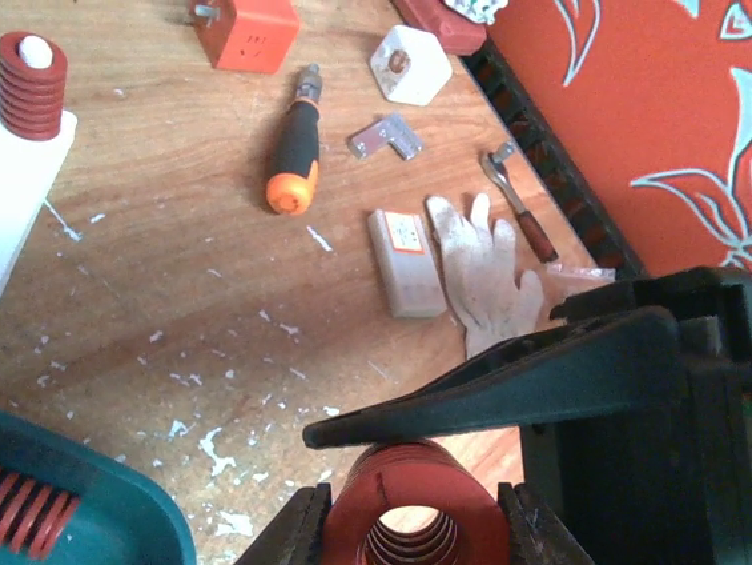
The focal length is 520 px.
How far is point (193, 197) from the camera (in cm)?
37.0
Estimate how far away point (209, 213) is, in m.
0.37
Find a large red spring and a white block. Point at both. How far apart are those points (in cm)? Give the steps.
Large red spring: pixel (23, 513), depth: about 23.2 cm
White block: pixel (410, 65), depth: about 52.1 cm
Offset in the image plane: about 38.8 cm
Depth offset = 52.1 - 23.2 = 28.9 cm
Distance = sqrt(offset in the image plane^2 + depth offset^2) = sqrt(38.8^2 + 28.9^2) = 48.4 cm
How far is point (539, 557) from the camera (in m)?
0.07
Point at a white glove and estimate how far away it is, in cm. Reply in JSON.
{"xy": [497, 309], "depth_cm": 50.4}
